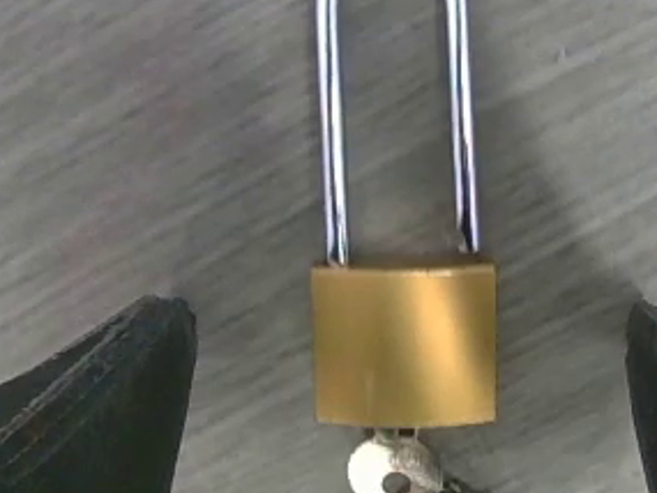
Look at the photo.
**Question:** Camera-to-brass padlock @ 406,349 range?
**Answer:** Estimated at 0.142 m.

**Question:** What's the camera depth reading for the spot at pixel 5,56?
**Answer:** Looks like 0.152 m.

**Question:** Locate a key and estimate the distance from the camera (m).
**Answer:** 390,471, 0.155 m

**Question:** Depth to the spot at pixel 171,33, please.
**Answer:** The spot at pixel 171,33 sits about 0.147 m away.

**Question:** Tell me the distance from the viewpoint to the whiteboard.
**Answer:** I can't answer that: there isn't a whiteboard in the photo.

